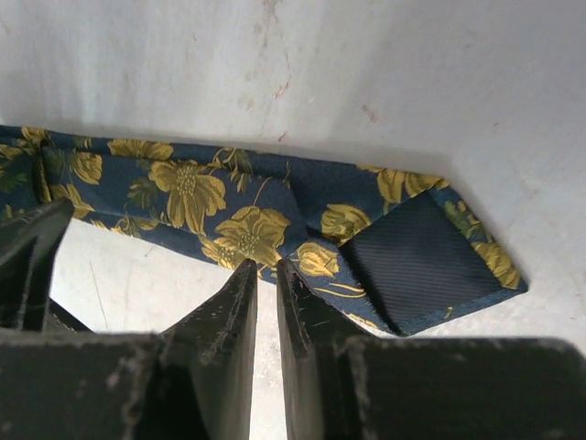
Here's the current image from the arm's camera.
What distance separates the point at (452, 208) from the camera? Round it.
Around 14 cm
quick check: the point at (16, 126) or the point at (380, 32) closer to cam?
The point at (380, 32)
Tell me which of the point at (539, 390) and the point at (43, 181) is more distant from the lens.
The point at (43, 181)
